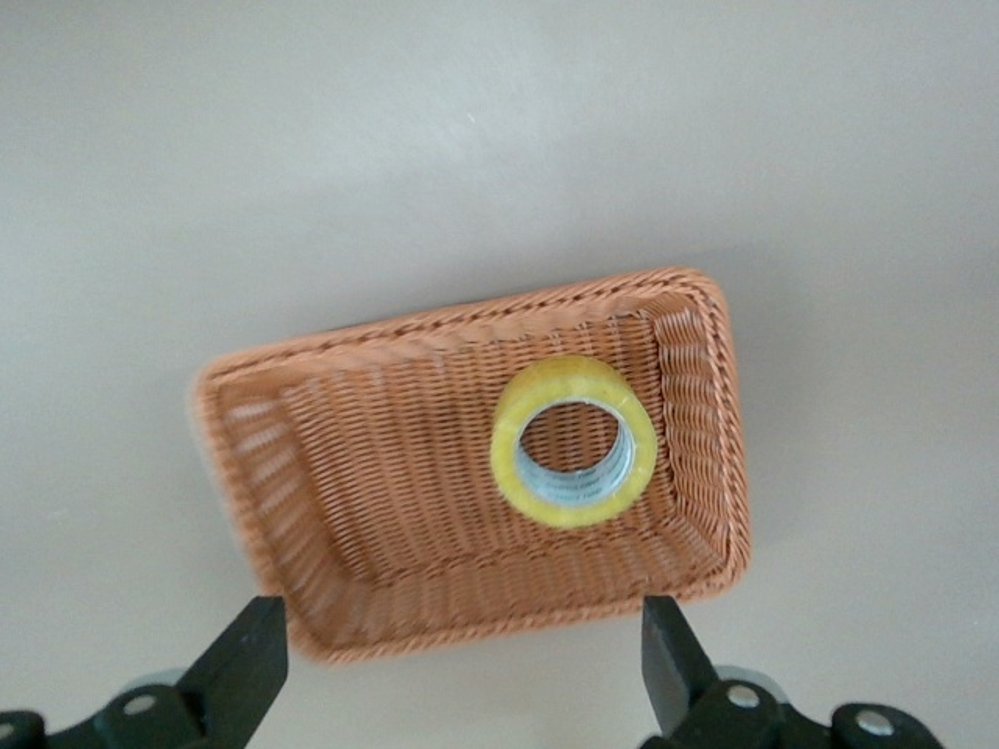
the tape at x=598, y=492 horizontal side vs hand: right
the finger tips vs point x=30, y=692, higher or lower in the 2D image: higher
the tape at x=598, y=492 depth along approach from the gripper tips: 26 centimeters
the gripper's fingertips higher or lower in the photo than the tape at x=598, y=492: lower
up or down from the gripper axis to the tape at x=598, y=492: down
